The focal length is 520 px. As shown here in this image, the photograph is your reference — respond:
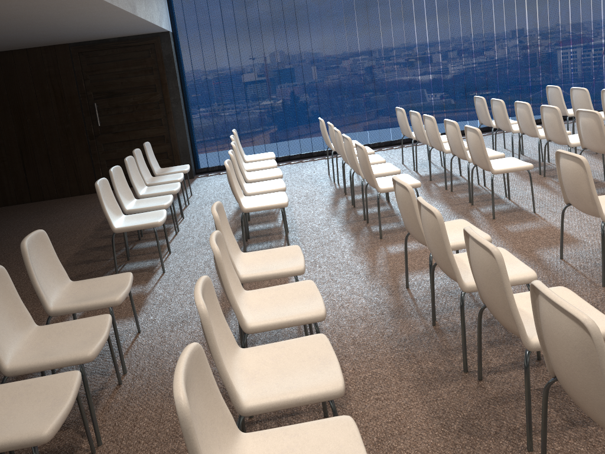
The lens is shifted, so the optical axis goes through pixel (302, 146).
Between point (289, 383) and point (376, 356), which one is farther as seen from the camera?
point (376, 356)

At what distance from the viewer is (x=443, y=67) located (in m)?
9.17

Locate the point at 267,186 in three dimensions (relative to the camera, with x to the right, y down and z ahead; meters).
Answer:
(-0.37, 0.43, 5.61)

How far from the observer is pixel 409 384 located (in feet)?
9.00

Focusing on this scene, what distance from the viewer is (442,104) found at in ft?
30.5

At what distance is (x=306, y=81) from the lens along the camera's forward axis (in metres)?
8.95

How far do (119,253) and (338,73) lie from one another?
4980 millimetres

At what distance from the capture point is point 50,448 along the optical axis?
2.61 meters

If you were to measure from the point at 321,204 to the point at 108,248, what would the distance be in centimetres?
246

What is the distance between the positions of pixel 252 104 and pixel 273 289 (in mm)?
6140

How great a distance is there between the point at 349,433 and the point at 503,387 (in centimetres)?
122

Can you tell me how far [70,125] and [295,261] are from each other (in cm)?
632

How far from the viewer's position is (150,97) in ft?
27.9

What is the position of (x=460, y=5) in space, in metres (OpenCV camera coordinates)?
(2.75, -2.46, 9.02)

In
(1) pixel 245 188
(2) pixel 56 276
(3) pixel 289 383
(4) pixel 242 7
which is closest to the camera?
(3) pixel 289 383

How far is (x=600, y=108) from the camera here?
964 cm

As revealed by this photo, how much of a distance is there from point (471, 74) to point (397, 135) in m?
1.73

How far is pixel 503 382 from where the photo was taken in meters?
2.66

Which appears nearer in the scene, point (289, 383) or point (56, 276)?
point (289, 383)

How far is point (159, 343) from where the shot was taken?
3494 mm

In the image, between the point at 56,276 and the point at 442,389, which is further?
the point at 56,276

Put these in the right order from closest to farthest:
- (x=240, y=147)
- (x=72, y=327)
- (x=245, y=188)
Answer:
(x=72, y=327) → (x=245, y=188) → (x=240, y=147)

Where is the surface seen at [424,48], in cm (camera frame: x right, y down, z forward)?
(214, -173, 910)
